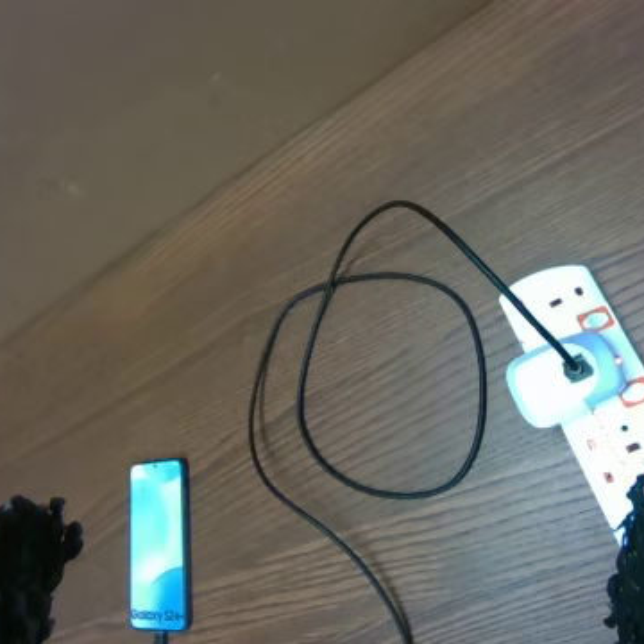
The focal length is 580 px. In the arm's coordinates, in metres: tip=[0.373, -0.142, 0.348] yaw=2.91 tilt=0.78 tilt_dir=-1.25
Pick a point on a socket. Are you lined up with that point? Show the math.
Socket: pixel (619, 421)
Where the gripper would land if lowered vertically: (579, 469)
Gap right in the picture ≈ 0.027 m
Gap up in the picture ≈ 0.031 m
Picture right, in the arm's axes = (cos(yaw), sin(yaw)) = (cos(2.91), sin(2.91)) = (-0.973, 0.230)
Picture up, in the arm's axes = (-sin(yaw), cos(yaw)) = (-0.230, -0.973)
Move = gap right * picture right + gap up * picture up = 0.027 * (-0.973, 0.230) + 0.031 * (-0.230, -0.973) = (-0.033, -0.024) m
Goal = tip + move = (0.373, -0.142) + (-0.033, -0.024) = (0.340, -0.166) m
Distance to move = sqrt((-0.033)^2 + (-0.024)^2) = 0.041 m
Lined up (within 0.02 m)? 0.041 >= 0.02, so no
